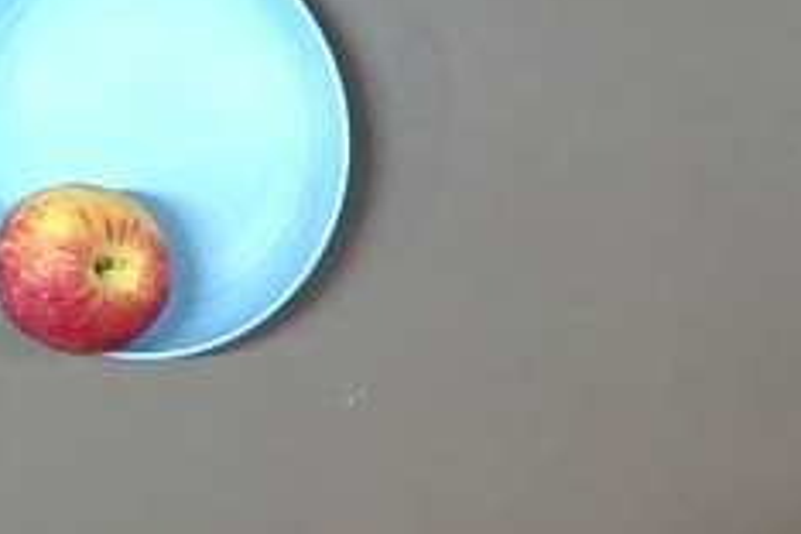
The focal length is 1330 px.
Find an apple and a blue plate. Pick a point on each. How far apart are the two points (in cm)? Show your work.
Apple: at (80, 255), depth ≈ 56.9 cm
Blue plate: at (118, 49), depth ≈ 60.0 cm
Difference in the image plane ≈ 9.7 cm
Depth difference = 60.0 - 56.9 = 3.1 cm
Distance = sqrt(difference in the image plane^2 + depth difference^2) = sqrt(9.7^2 + 3.1^2) = 10.2 cm
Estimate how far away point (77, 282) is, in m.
0.570
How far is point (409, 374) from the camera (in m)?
0.632
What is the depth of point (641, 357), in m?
0.627
